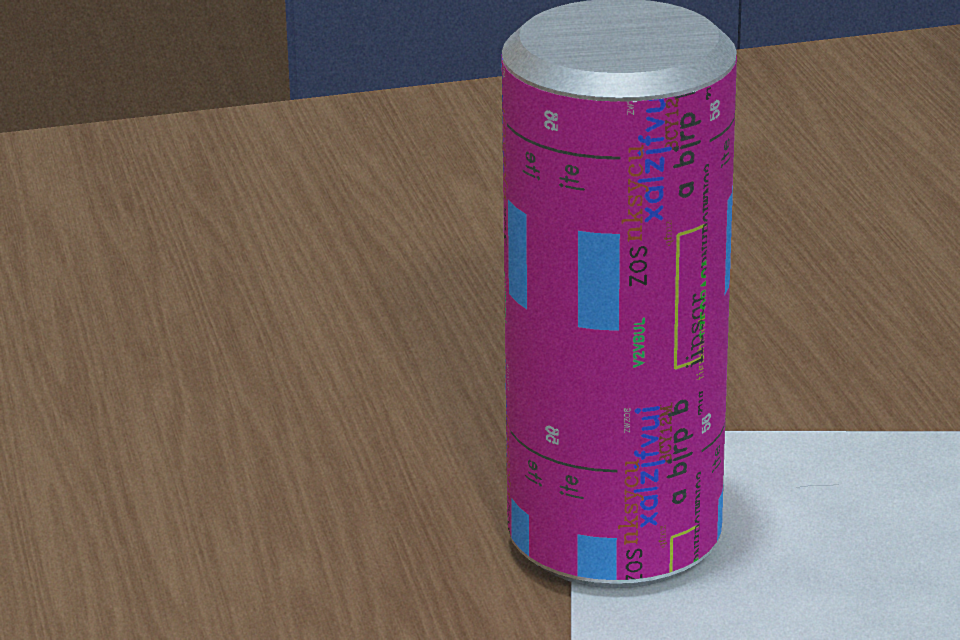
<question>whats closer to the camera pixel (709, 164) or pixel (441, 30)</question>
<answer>Pixel (709, 164).</answer>
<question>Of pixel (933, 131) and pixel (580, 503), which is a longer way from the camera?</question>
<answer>Pixel (933, 131).</answer>
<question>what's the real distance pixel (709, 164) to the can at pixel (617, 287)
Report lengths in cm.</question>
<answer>3.4 centimetres.</answer>
